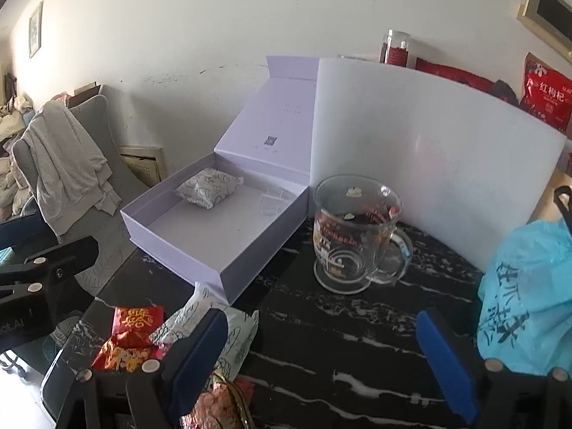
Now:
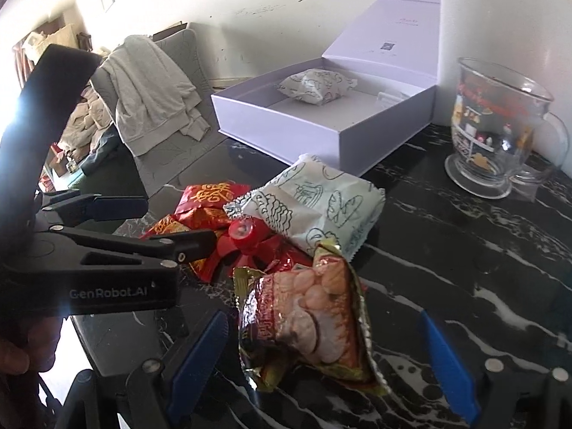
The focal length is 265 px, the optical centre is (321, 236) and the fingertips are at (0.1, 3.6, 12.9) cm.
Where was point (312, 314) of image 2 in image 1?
[216, 418]
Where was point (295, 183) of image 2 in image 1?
[193, 322]
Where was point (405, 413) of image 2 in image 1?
out of view
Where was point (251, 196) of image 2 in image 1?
[166, 331]
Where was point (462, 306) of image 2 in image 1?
[324, 388]
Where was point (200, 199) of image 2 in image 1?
[130, 324]
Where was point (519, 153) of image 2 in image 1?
[373, 254]
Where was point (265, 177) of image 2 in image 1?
[173, 295]
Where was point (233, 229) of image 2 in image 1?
[159, 354]
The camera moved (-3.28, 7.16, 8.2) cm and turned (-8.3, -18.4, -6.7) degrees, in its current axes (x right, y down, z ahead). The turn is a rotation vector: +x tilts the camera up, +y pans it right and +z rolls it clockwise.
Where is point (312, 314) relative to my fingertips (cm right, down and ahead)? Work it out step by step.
Match in image 1: (216, 418)
Lens distortion: too large to triangulate
Estimated depth ≈ 10.2 cm
Right of the camera = (x − centre x) × depth ÷ focal length = (312 − 321) × 10.2 ÷ 265 = -0.3 cm
Down from the camera = (y − centre y) × depth ÷ focal length = (314 − 236) × 10.2 ÷ 265 = 3.0 cm
From the fingertips = (right, down, depth) − fingertips = (-0.3, 3.0, 10.2) − (0.1, 3.6, 12.9) = (-0.4, -0.6, -2.7) cm
Between the fingers? maybe
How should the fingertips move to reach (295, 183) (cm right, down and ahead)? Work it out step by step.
Match in image 1: (193, 322)
Lens distortion: too large to triangulate
Estimated depth ≈ 17.5 cm
Right of the camera = (x − centre x) × depth ÷ focal length = (295 − 321) × 17.5 ÷ 265 = -1.7 cm
Down from the camera = (y − centre y) × depth ÷ focal length = (183 − 236) × 17.5 ÷ 265 = -3.5 cm
From the fingertips = (right, down, depth) − fingertips = (-1.7, -3.5, 17.5) − (0.1, 3.6, 12.9) = (-1.8, -7.1, 4.6) cm
Between the fingers? no
